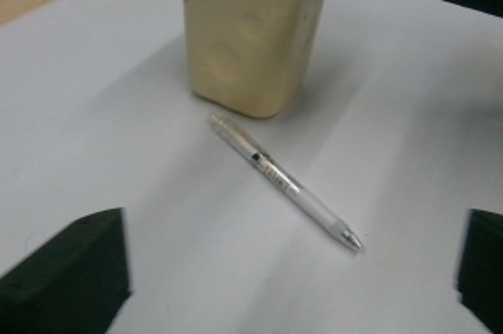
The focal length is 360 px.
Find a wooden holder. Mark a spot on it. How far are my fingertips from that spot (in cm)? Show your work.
Where the fingertips would meet: pixel (291, 224), depth ≈ 11.4 cm
Wooden holder: pixel (254, 50), depth ≈ 23.7 cm
Forward = object depth − fingertip depth = 23.7 − 11.4 = 12.3 cm
Right of the fingertips ≈ -1.3 cm
Down from the fingertips ≈ -10.6 cm
Straight-line distance = √(forward² + right² + down²) = √(12.3² + (-1.3)² + (-10.6)²) = 16.3 cm
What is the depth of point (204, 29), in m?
0.241
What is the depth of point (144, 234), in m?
0.220
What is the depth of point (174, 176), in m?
0.249
